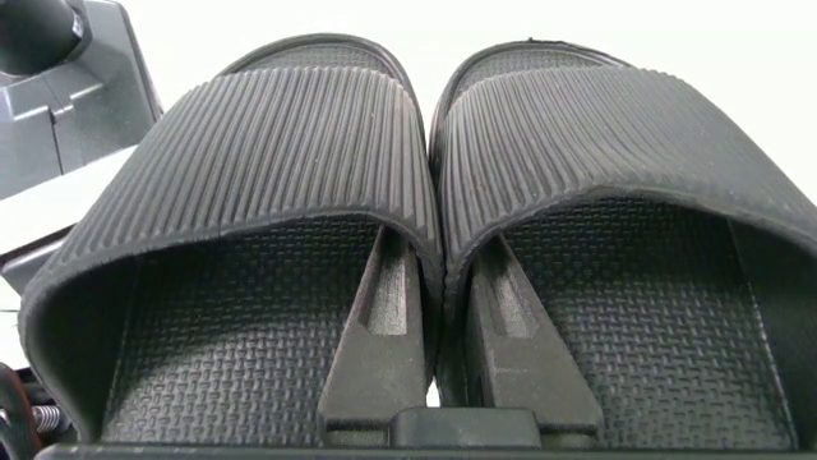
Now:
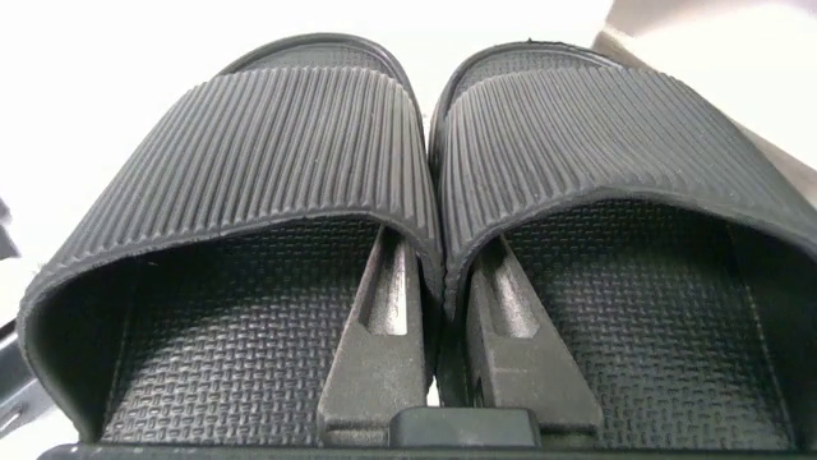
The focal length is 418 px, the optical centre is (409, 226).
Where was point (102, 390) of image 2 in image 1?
on the gripper
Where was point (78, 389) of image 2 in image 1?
on the gripper
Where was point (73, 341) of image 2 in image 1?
on the gripper
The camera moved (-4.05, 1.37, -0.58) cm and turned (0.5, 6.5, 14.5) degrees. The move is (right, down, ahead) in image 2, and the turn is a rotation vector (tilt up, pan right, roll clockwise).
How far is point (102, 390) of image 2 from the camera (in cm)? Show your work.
In image 1: it moves with the camera, so can't triangulate
Depth ≈ 9.0 cm
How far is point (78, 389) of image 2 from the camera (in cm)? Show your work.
In image 1: it moves with the camera, so can't triangulate
Depth ≈ 8.5 cm
